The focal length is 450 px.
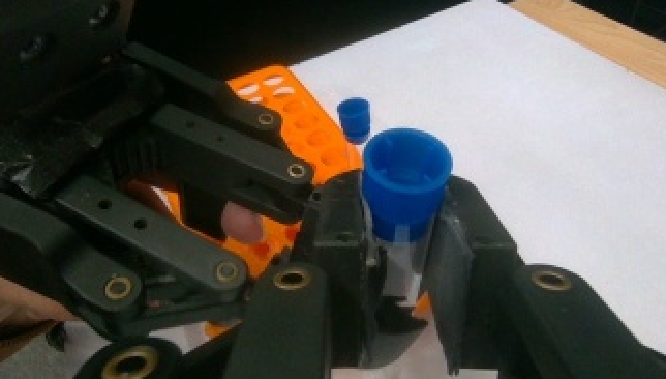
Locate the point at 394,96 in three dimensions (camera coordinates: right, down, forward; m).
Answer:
(0.058, -0.087, 0.419)

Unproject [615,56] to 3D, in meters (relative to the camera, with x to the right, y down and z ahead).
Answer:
(0.292, -0.137, 0.449)

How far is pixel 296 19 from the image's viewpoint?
1080 millimetres

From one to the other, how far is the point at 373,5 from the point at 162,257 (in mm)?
1223

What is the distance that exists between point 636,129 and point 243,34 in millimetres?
853

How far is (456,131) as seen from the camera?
1.229ft

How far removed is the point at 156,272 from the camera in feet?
0.379

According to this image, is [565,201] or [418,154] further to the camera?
[565,201]

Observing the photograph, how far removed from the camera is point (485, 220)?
78 mm

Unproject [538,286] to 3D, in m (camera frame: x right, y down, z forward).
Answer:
(0.031, 0.015, 0.066)

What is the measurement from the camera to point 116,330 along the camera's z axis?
0.108 metres

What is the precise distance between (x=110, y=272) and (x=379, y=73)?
38.1 cm

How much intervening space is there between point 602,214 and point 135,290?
29.9 cm

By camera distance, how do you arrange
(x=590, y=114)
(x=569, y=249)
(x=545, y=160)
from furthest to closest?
(x=590, y=114), (x=545, y=160), (x=569, y=249)

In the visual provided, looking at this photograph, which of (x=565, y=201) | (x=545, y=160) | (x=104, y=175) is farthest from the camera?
(x=545, y=160)

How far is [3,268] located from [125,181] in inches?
1.59

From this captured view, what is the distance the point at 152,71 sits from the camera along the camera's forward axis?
151mm

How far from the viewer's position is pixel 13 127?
12.2 cm

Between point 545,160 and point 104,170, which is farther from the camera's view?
point 545,160

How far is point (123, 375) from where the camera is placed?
5.6 centimetres

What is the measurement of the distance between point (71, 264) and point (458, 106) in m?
0.349

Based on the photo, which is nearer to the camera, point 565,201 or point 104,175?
point 104,175

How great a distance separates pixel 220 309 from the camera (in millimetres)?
113
